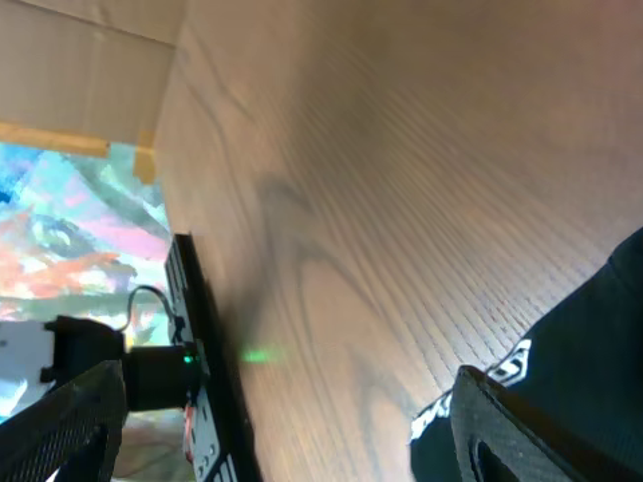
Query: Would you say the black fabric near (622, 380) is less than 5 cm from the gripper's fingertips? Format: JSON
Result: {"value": false}
